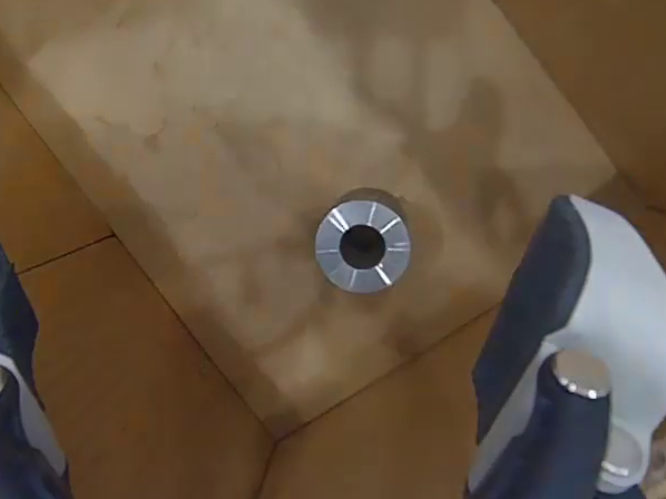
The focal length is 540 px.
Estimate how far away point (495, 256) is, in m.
0.25
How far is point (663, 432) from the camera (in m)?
0.12
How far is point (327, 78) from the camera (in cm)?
25.9
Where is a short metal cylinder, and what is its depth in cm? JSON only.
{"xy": [364, 240], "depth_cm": 22.0}
